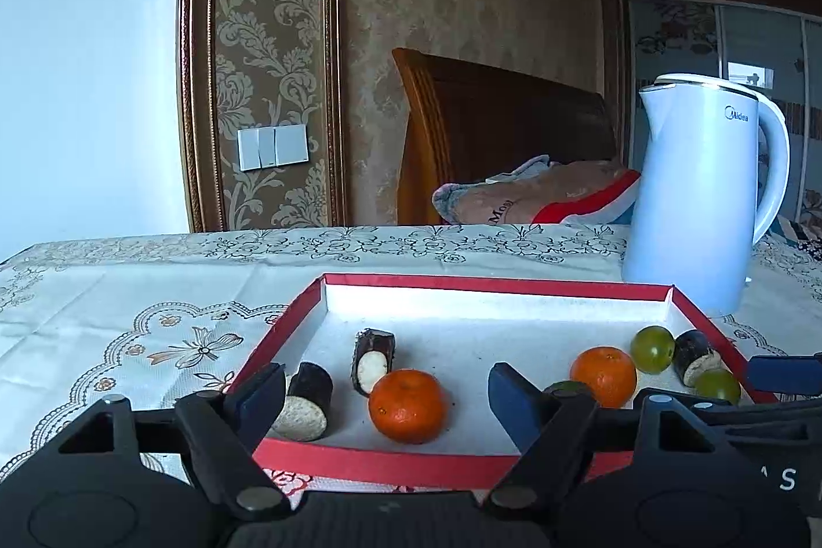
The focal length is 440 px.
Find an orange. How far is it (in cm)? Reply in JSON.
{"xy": [406, 405], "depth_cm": 21.6}
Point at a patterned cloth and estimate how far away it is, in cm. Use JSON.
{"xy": [101, 320], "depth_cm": 34.7}
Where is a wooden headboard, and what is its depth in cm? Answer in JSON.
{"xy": [484, 124], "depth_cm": 135.2}
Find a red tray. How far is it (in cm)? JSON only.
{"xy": [497, 285], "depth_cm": 35.0}
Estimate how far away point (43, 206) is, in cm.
66.5
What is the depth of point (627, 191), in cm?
149.8
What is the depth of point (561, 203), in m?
1.111
